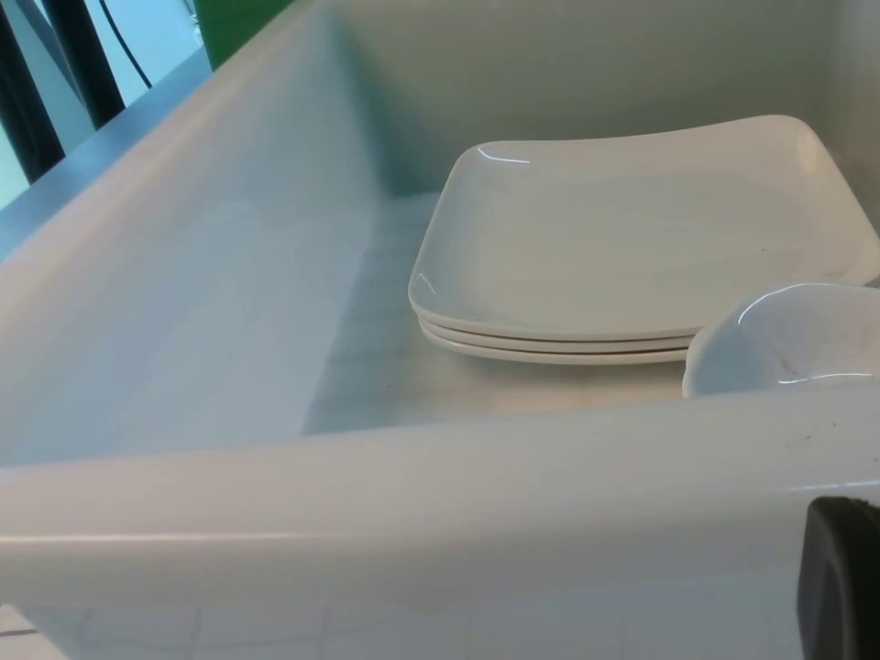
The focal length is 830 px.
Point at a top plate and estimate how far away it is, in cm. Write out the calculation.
Pixel: (606, 239)
Endpoints: (418, 255), (863, 212)
Apparent size = √((863 − 418)² + (255 − 212)²) = 447 px
True size ≈ 24.1 cm
Depth = focal length × true size / apparent size = 830 × 24.1 / 447 = 44.7 cm
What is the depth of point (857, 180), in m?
0.548
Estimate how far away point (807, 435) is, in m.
0.145
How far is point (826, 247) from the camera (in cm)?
43.4
